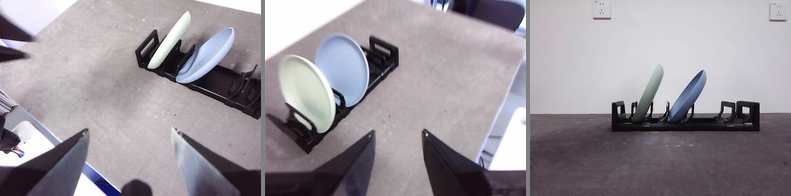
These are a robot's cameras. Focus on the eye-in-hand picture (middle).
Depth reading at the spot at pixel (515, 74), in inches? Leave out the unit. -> 24.9
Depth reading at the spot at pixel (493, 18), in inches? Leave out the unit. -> 53.0
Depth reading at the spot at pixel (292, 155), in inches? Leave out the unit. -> 18.5
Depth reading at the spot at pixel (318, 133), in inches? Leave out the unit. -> 18.9
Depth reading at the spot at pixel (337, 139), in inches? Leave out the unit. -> 19.5
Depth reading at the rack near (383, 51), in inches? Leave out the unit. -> 25.0
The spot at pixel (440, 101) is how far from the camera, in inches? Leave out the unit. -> 22.2
